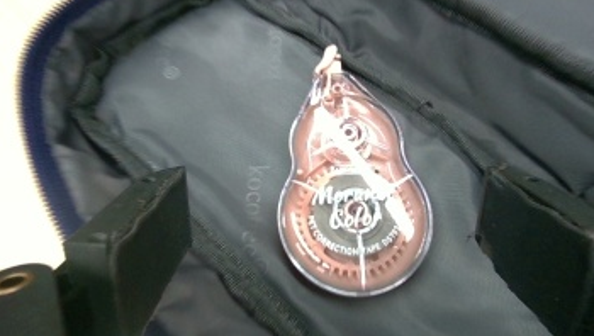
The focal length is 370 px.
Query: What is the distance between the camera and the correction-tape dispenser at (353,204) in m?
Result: ~0.136 metres.
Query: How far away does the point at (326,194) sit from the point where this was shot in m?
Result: ~0.138 metres.
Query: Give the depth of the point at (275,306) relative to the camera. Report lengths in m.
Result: ~0.124 metres.
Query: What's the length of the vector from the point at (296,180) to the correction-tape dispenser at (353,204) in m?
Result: ~0.023 metres.
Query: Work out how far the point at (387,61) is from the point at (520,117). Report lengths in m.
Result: ~0.054 metres.
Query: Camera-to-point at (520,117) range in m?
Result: ~0.127 metres.
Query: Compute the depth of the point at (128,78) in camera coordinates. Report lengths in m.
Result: ~0.160 metres.
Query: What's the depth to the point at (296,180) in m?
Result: ~0.141 metres.
